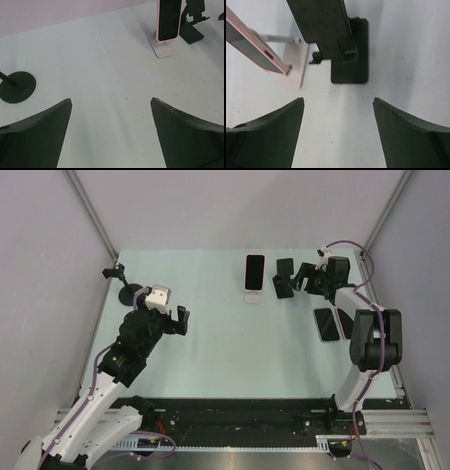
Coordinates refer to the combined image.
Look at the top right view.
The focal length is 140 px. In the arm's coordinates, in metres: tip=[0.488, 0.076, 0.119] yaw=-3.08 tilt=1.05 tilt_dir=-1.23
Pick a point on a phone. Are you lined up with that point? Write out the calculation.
Phone: at (254, 45)
Spot straight below the gripper: (363, 99)
Gap right in the picture: about -0.117 m
Gap up in the picture: about 0.074 m
Picture right, in the arm's axes = (cos(yaw), sin(yaw)) = (cos(-3.08), sin(-3.08)) = (-0.998, -0.062)
Picture up, in the arm's axes = (-sin(yaw), cos(yaw)) = (0.062, -0.998)
Move = gap right * picture right + gap up * picture up = -0.117 * (-0.998, -0.062) + 0.074 * (0.062, -0.998) = (0.121, -0.067) m
New position = tip + move = (0.488, 0.076) + (0.121, -0.067) = (0.609, 0.009) m
Length of the move = sqrt(0.121^2 + (-0.067)^2) = 0.138 m
Lined up (within 0.02 m)? 0.138 >= 0.02, so no
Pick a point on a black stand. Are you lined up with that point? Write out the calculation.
Black stand: at (350, 59)
Spot straight below the gripper: (363, 99)
Gap right in the picture: about 0.004 m
Gap up in the picture: about 0.052 m
Picture right, in the arm's axes = (cos(yaw), sin(yaw)) = (cos(-3.08), sin(-3.08)) = (-0.998, -0.062)
Picture up, in the arm's axes = (-sin(yaw), cos(yaw)) = (0.062, -0.998)
Move = gap right * picture right + gap up * picture up = 0.004 * (-0.998, -0.062) + 0.052 * (0.062, -0.998) = (-0.001, -0.052) m
New position = tip + move = (0.488, 0.076) + (-0.001, -0.052) = (0.487, 0.024) m
Length of the move = sqrt((-0.001)^2 + (-0.052)^2) = 0.052 m
Lined up (within 0.02 m)? 0.052 >= 0.02, so no
